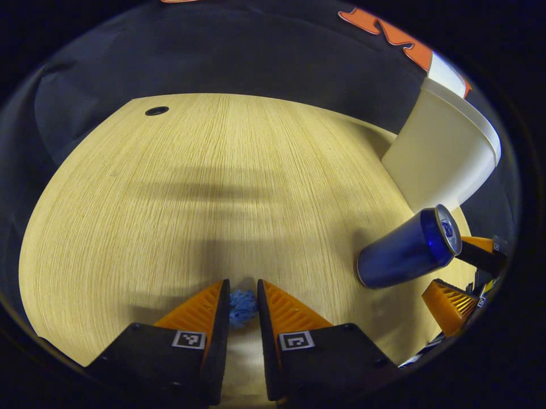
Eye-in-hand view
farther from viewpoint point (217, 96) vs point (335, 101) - point (335, 101)
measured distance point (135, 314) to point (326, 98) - 66.7 cm
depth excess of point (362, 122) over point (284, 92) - 7.1 cm
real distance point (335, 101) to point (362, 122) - 12.4 cm
